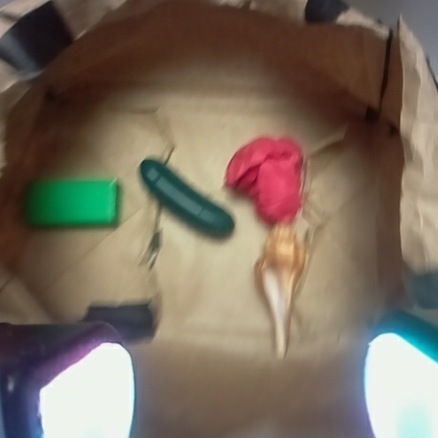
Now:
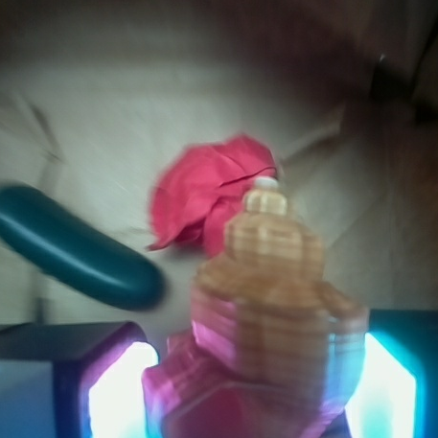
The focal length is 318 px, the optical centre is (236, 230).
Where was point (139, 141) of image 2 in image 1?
[223, 140]
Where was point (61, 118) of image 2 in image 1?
[177, 124]
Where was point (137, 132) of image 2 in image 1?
[222, 135]
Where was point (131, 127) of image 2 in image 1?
[219, 132]
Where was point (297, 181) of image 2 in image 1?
[318, 169]
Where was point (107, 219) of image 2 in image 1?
[202, 184]
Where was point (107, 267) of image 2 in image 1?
[205, 209]
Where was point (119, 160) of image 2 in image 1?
[210, 150]
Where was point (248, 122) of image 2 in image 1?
[289, 131]
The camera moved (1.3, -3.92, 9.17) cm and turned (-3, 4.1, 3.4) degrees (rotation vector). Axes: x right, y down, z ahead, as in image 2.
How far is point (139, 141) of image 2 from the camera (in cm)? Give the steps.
Match in image 1: (223, 140)
Lens distortion: small
Corrected for the turn = (223, 140) rotated by (3, -4.1, -3.4) degrees = (194, 123)
Shift in x = 194 - 139 = 55 px
Pixels from centre = 194 - 236 = -42 px
Depth = (focal length * move right - pixels from centre * move ahead) / shift = (318 * 1.3 - (-42) * 9.17) / 55 = (413.4 - (-385.14)) / 55 = 798.54 / 55 = 14.5 cm
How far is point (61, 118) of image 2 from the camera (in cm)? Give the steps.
Match in image 1: (177, 124)
Lens distortion: too large to triangulate
Estimated depth ≈ 14.0 cm
